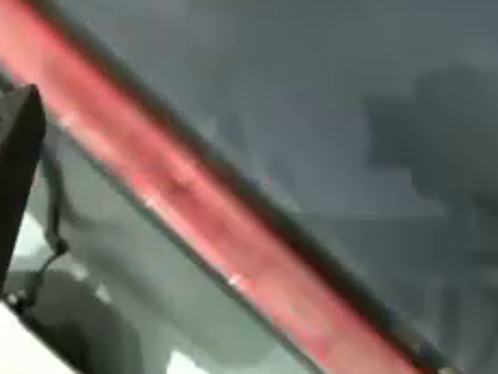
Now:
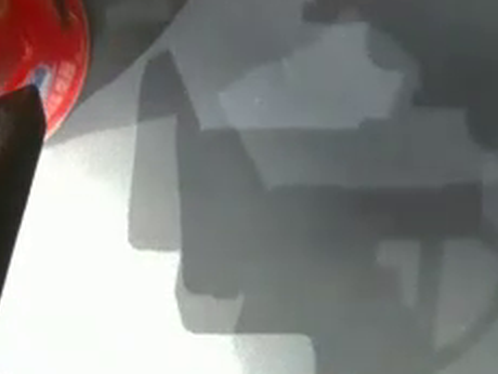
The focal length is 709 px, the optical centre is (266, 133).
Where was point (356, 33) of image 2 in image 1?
out of view
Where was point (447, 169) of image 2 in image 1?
out of view
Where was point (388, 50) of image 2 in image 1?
out of view
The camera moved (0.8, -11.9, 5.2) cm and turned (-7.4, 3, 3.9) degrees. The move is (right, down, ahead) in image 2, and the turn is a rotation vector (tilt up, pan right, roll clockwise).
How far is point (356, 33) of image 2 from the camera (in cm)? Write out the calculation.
Match in image 1: out of view, so can't triangulate
Depth by eye ≈ 20.4 cm
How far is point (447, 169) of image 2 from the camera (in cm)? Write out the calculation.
Match in image 1: out of view, so can't triangulate
Depth by eye ≈ 20.1 cm
